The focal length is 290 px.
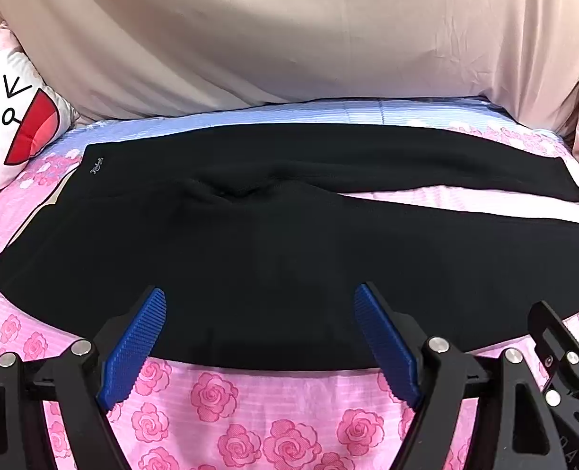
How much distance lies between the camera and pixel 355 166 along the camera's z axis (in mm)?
339

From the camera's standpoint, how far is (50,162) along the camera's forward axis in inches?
17.23

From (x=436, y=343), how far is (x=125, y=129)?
2.052 ft

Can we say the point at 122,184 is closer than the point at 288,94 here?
Yes

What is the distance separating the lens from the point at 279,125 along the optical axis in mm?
425

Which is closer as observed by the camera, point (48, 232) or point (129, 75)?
point (48, 232)

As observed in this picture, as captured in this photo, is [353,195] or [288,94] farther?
[288,94]

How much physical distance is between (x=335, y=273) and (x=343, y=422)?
0.403ft

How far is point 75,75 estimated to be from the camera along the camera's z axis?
15.83 inches

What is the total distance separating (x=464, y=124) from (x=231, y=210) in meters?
0.454

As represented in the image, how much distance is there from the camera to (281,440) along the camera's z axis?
0.158m

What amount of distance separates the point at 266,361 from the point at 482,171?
366 millimetres

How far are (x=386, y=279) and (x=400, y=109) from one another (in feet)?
1.241

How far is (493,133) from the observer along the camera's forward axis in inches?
16.88

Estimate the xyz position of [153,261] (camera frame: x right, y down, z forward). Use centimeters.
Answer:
(-12.7, 2.7, 25.2)

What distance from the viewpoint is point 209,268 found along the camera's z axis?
0.248 m

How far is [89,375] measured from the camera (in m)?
0.059

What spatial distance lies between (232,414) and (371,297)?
139 millimetres

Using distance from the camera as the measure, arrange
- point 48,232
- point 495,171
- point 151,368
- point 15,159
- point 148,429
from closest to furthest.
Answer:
point 148,429 → point 151,368 → point 48,232 → point 495,171 → point 15,159

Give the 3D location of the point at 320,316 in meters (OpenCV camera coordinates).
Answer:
(0.024, 0.063, 0.217)

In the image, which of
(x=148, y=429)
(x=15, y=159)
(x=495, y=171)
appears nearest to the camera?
(x=148, y=429)

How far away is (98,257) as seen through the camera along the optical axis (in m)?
0.253

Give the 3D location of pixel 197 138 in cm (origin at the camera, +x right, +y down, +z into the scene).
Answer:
(-13.8, -14.5, 40.7)
